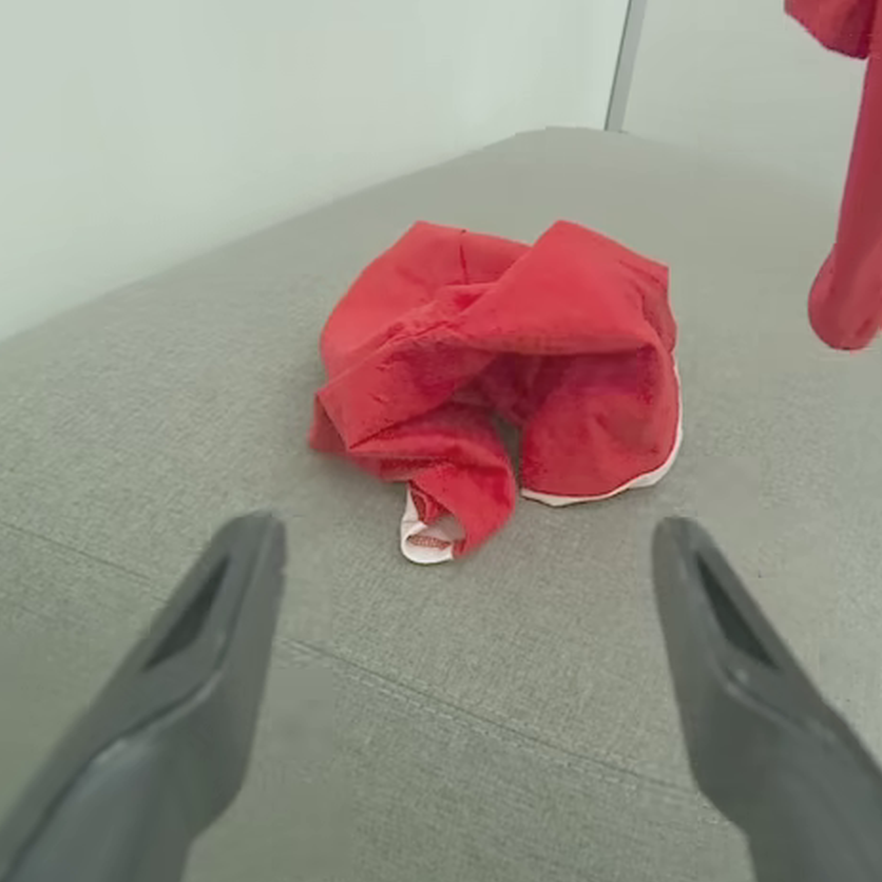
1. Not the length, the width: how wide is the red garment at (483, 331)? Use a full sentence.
The span of the red garment at (483, 331) from edge to edge is 15.8 cm.
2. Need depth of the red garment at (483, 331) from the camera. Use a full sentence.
Seen from the camera, the red garment at (483, 331) lies at a depth of 38.2 cm.
